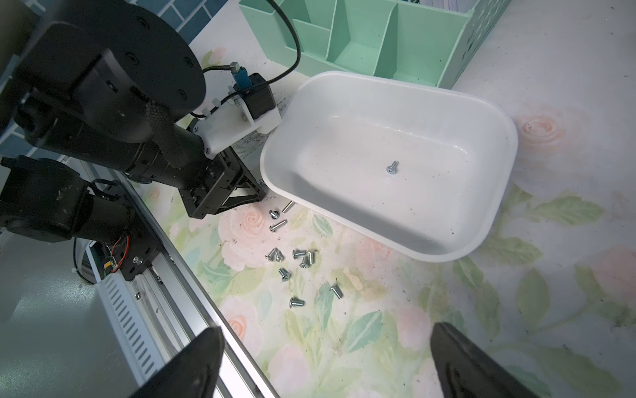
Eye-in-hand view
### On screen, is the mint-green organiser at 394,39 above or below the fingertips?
Above

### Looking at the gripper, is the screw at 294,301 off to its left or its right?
Left

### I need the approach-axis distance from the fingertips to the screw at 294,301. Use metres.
Approximately 0.130 m

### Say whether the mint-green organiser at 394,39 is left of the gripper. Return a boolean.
False

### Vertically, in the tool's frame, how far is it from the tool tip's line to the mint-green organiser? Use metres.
0.137 m up

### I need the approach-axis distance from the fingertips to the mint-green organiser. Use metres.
Approximately 0.282 m

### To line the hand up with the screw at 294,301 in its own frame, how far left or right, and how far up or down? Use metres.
0.032 m left, 0.130 m down

